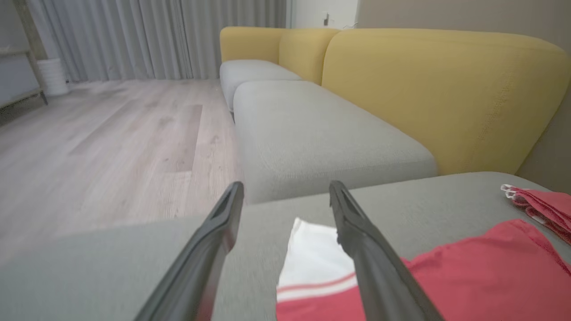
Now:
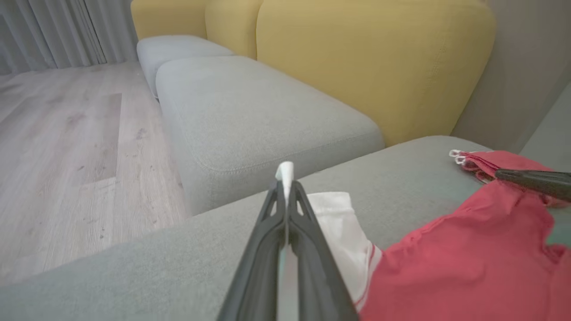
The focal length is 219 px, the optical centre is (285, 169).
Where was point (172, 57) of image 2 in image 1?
[250, 78]
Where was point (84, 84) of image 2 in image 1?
[175, 94]
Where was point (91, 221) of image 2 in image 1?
[169, 202]
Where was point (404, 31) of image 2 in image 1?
[468, 69]
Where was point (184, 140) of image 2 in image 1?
[255, 146]
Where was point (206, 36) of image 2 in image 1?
[278, 62]
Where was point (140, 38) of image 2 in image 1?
[223, 60]
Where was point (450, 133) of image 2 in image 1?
[515, 172]
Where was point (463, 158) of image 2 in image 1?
[513, 193]
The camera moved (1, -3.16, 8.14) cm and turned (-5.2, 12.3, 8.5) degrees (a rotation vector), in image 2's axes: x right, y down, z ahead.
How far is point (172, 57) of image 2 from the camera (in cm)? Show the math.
Same point in image 1: (250, 78)
Lens distortion: small
Without the rotation = (250, 78) rotated by (5.2, -12.3, -8.5) degrees = (180, 57)
Disparity in x = 180 − 172 = 8 px, too small to triangulate
Depth by eye ≈ 120.7 cm
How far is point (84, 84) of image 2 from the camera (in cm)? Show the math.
Same point in image 1: (175, 94)
Lens distortion: too large to triangulate
Depth by eye ≈ 189.8 cm
